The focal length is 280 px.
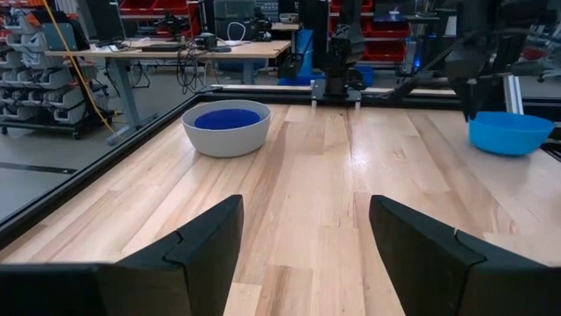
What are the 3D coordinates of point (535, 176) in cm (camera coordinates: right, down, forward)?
(38.0, 2.4, 42.3)

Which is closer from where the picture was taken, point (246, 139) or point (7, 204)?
point (246, 139)

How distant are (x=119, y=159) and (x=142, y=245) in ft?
0.783

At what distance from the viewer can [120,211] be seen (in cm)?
37.6

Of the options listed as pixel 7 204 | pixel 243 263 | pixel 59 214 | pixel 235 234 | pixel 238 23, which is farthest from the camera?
pixel 238 23

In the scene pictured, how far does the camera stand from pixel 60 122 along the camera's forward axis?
2786 millimetres

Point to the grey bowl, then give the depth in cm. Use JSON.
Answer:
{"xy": [226, 139], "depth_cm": 47.0}

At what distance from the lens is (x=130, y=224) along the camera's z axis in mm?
353

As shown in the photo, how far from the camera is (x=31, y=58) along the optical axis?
243.3 centimetres

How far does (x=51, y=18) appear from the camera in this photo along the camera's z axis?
2.221 metres

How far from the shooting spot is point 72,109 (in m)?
2.738

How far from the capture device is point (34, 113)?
9.356ft

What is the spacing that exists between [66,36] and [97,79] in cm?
99.9

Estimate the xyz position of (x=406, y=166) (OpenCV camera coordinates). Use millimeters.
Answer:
(201, 9, 460)

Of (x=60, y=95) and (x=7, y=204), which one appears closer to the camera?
(x=7, y=204)

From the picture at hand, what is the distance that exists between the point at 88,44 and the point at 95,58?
310 mm

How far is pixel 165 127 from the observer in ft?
2.064
